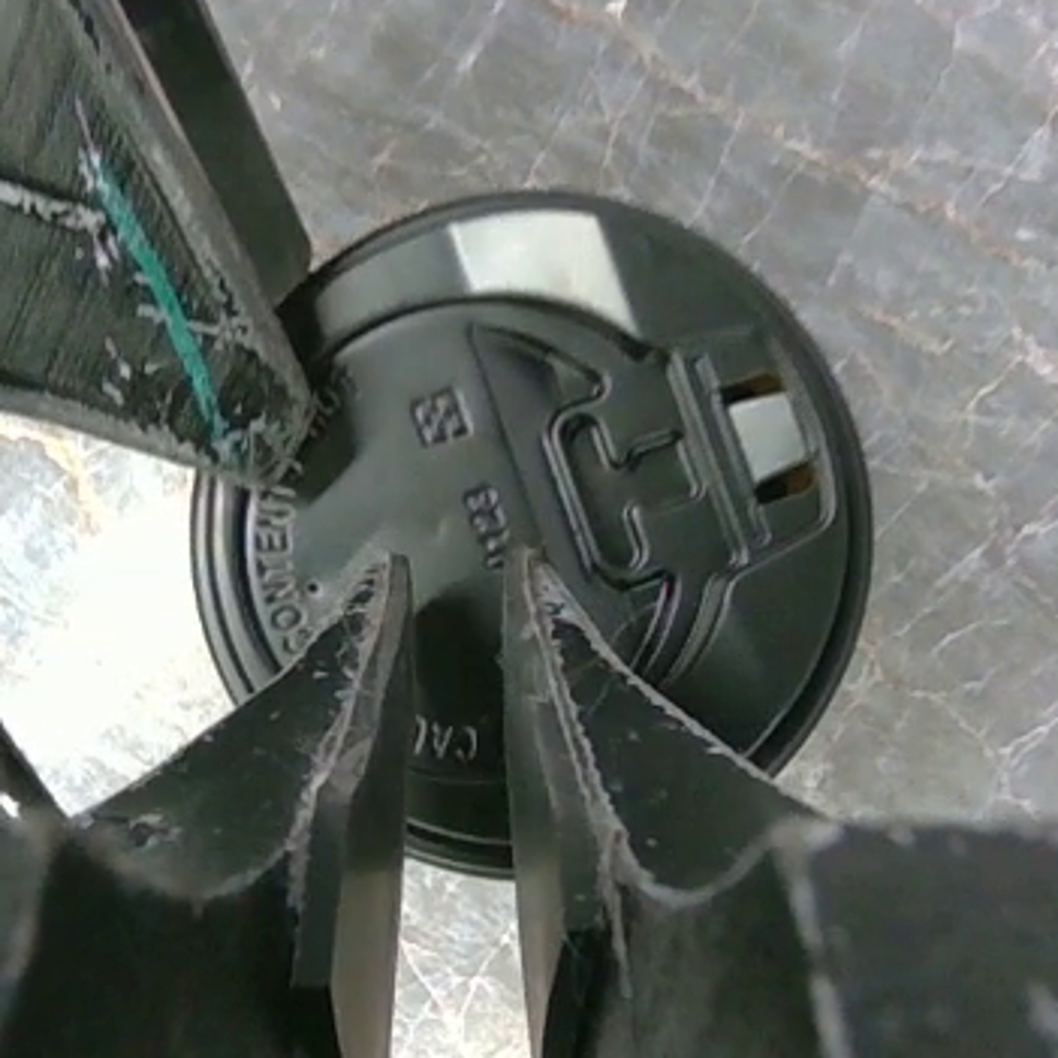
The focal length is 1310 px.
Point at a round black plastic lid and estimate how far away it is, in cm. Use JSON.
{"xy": [577, 390], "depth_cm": 16.2}
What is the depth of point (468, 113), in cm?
30.0
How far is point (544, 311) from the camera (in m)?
0.164
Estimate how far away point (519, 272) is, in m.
0.165
